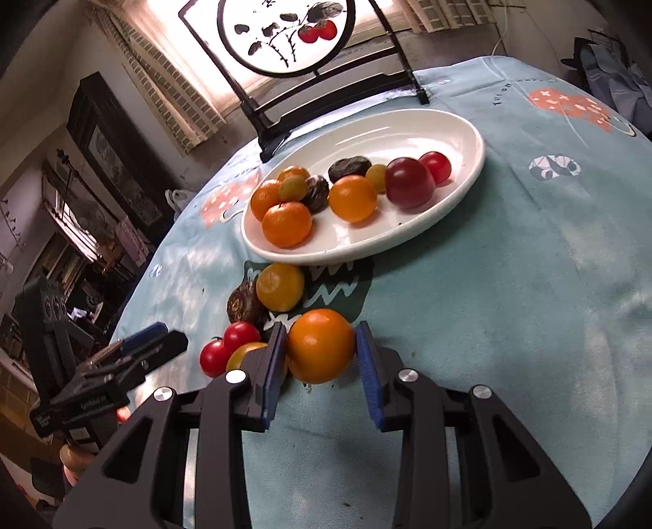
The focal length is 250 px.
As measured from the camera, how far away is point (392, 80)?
37.4cm

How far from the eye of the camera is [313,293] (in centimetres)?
19.4

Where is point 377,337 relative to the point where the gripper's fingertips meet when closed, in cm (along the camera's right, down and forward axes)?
(3.2, 0.6, 1.4)

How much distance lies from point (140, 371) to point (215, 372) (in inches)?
2.46

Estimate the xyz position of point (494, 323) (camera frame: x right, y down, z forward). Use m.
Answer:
(0.091, 0.031, 0.108)

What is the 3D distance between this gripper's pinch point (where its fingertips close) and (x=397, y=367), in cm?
5.0

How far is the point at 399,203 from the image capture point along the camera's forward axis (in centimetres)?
17.7

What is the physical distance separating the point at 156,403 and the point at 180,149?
56.03 inches

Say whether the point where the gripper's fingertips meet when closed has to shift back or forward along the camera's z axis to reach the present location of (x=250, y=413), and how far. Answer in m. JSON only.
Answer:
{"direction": "back", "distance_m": 0.064}

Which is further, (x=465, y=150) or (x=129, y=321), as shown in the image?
(x=129, y=321)

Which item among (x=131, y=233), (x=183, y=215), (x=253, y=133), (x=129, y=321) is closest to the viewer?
(x=129, y=321)

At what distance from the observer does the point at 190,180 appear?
146.1cm

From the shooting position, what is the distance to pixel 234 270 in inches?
10.71

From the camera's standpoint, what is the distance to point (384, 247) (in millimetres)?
157

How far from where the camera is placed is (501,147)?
0.169 m

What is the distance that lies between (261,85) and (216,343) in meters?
1.208

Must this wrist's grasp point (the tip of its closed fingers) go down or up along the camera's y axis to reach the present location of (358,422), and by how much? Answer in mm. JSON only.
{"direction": "down", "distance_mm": 48}

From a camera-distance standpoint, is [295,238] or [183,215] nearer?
[295,238]

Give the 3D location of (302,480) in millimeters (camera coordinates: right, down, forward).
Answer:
(-11, 121, 102)

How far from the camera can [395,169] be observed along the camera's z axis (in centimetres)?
16.7

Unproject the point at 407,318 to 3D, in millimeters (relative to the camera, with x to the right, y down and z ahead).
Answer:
(50, 31, 141)

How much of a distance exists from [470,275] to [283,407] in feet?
0.469

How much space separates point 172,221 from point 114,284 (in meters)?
2.387

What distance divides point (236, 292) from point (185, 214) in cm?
41.6

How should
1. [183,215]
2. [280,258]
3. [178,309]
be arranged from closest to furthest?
[280,258], [178,309], [183,215]

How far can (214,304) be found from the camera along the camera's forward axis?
255mm
